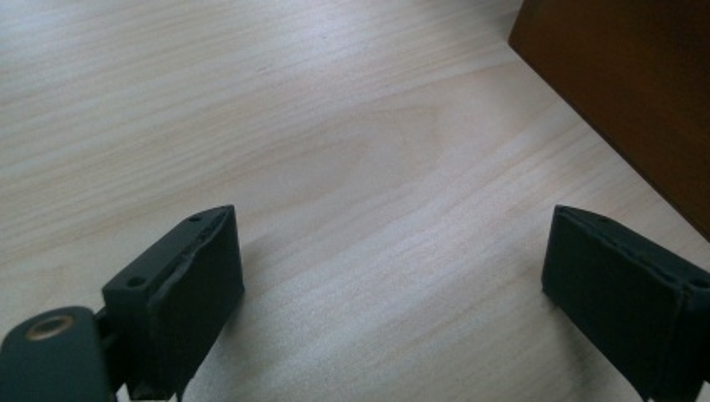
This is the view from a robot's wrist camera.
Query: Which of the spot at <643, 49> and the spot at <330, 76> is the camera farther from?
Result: the spot at <330, 76>
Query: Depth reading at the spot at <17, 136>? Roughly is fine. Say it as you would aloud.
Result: five inches
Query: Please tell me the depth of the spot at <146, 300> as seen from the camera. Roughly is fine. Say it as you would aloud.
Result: two inches
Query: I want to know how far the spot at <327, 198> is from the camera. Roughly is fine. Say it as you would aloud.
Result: five inches
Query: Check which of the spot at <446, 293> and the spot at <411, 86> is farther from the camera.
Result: the spot at <411, 86>
